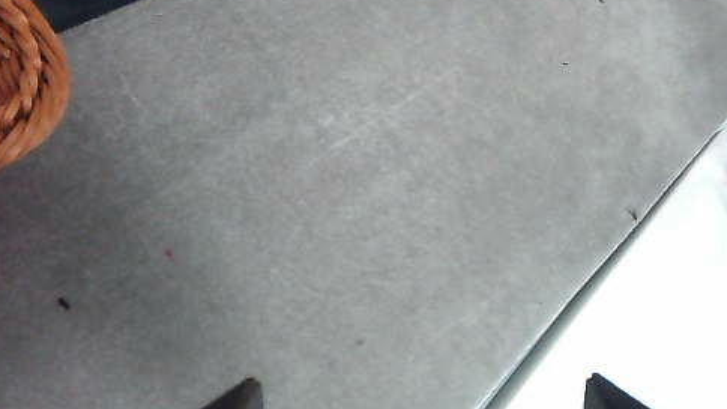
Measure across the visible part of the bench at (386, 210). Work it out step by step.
Real size ≈ 25.4 cm
Opposite edges: (142, 2), (536, 337)
Size in the image = √((536 − 142)² + (337 − 2)²) = 517 px
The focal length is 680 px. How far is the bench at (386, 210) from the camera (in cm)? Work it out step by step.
Distance from the camera = focal length × real size / size in the image = 680 × 25.4 / 517 = 33.4 cm
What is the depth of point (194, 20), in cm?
32.4
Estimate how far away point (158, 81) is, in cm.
30.6
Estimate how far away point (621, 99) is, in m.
0.460
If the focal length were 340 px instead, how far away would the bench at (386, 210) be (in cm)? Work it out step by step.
Distance from the camera = focal length × real size / size in the image = 340 × 25.4 / 517 = 16.7 cm
